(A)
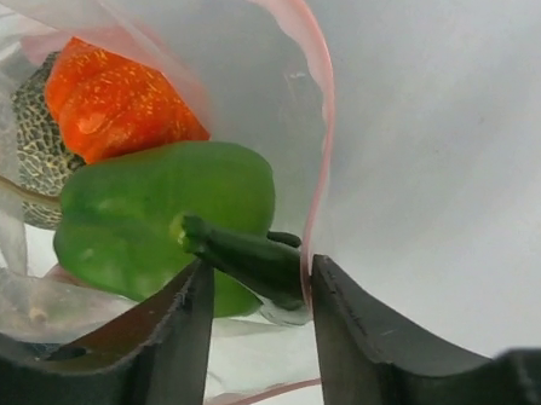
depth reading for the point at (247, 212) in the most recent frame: 7 inches
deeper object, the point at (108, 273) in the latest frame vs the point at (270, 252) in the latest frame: the point at (108, 273) in the latest frame
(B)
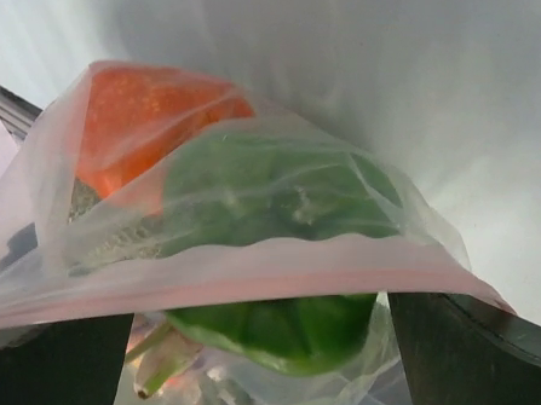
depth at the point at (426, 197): 9 inches
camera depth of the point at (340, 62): 8 inches
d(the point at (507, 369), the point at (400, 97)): 6 inches
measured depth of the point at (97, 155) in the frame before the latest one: 8 inches
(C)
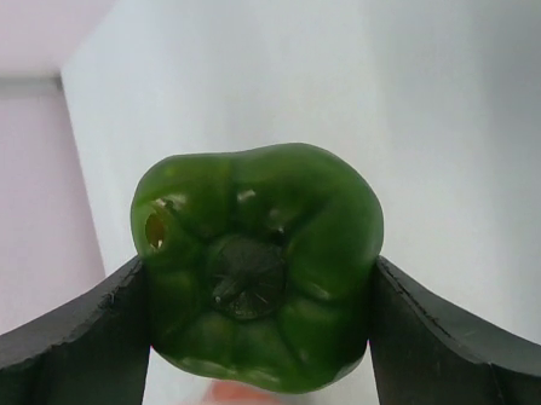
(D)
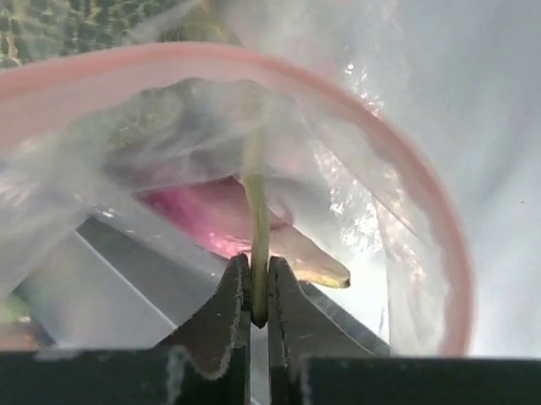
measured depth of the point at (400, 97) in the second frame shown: 8 inches
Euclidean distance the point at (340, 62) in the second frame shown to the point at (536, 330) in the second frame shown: 6 inches
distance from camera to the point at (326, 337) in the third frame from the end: 6 inches
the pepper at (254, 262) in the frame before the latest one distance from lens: 5 inches
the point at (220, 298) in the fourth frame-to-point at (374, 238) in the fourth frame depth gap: 5 inches
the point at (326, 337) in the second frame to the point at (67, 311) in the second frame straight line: 3 inches
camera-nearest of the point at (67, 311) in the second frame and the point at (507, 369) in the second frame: the point at (507, 369) in the second frame
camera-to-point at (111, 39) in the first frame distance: 9 inches
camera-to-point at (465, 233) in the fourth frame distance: 8 inches
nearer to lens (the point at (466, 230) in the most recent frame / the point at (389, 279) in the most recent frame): the point at (466, 230) in the most recent frame
